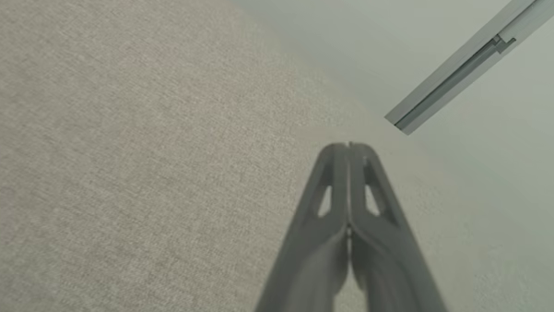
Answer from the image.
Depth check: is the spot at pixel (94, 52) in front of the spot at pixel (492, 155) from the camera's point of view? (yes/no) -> Yes
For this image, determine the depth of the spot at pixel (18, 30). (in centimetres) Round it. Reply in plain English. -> Depth: 24 cm.
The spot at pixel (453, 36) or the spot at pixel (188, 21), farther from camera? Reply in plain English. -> The farther one is the spot at pixel (453, 36).
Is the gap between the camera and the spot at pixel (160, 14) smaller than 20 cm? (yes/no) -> No
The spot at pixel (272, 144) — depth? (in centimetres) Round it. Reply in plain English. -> Estimated at 30 cm.
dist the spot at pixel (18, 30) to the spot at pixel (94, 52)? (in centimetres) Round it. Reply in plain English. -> roughly 4 cm
